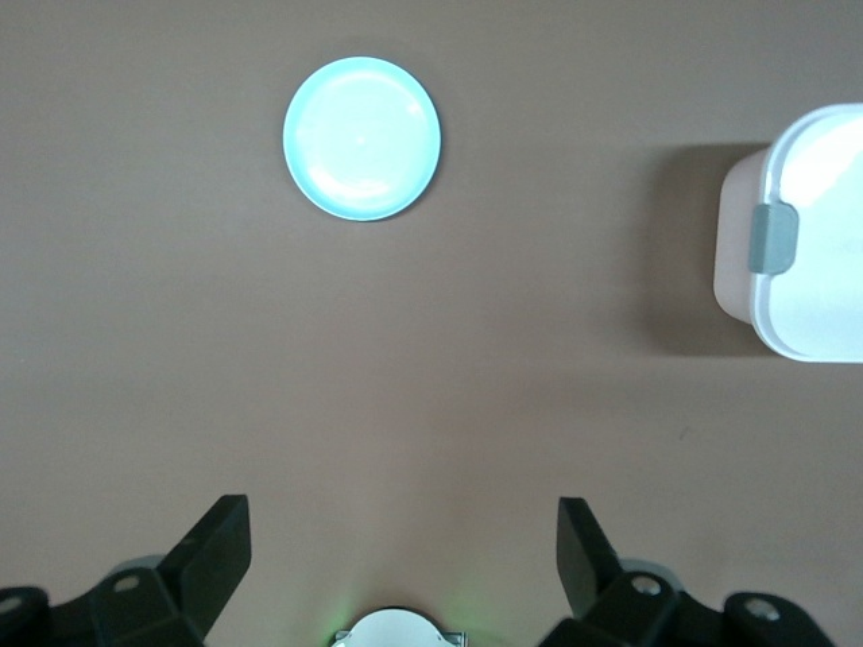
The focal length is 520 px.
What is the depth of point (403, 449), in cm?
69.8
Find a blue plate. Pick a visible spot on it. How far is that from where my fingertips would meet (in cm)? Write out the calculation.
Where the fingertips would meet: at (402, 526), depth ~ 16.4 cm
Blue plate: at (360, 121), depth ~ 62.1 cm
Forward = object depth - fingertip depth = 62.1 - 16.4 = 45.7 cm
Right of the fingertips ~ -7.9 cm
Down from the fingertips ~ -30.9 cm
Total distance = sqrt(forward**2 + right**2 + down**2) = sqrt(45.7**2 + (-7.9)**2 + (-30.9)**2) = 55.7 cm
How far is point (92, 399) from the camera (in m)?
0.701
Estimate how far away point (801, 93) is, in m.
0.605
